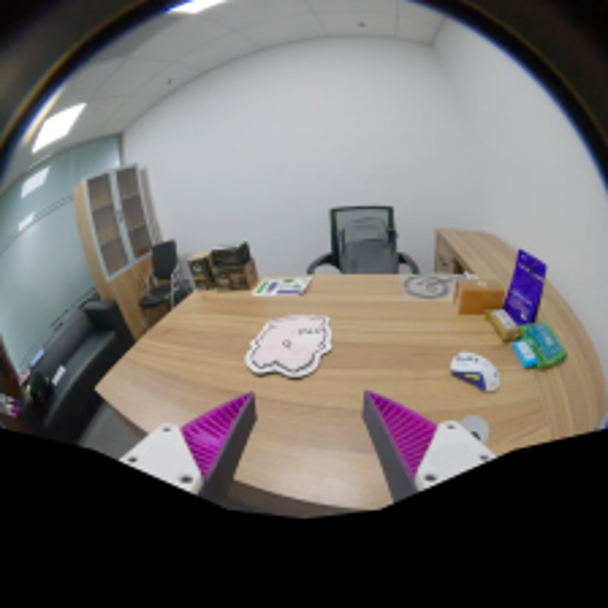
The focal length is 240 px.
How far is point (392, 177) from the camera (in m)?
1.518
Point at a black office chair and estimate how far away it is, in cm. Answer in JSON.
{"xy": [362, 240], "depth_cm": 133.8}
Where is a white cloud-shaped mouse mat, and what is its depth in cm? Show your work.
Location: (289, 343)
Opposite edges: (251, 347), (329, 347)
Apparent size = 329 - 251 = 78 px
Actual size ≈ 18.7 cm
Depth = focal length × actual size / apparent size = 240 × 18.7 / 78 = 57.5 cm
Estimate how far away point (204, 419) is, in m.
0.109
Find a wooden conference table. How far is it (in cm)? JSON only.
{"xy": [327, 408], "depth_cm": 38.5}
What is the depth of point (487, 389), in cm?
31.8
